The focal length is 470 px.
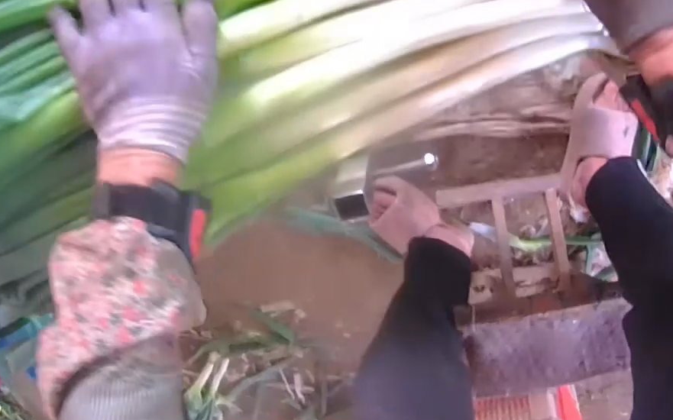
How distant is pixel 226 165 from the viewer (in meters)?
0.357

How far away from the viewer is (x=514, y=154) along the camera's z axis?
0.774 m

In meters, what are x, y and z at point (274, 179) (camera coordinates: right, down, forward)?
(-0.050, -0.024, 0.375)

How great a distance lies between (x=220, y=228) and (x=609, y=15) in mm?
342

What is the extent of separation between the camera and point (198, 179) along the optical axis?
0.358 meters

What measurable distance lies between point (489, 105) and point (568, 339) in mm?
402

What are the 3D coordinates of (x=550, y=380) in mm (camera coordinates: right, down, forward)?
(364, 305, 718)

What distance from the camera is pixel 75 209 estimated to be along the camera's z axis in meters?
0.351

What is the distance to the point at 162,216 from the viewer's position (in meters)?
0.266

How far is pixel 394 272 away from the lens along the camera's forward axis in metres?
0.967

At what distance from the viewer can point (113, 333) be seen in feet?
0.745

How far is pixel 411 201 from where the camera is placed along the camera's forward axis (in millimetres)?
822

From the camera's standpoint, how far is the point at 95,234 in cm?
25.3

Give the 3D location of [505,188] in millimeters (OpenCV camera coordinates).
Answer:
(288, -34, 765)
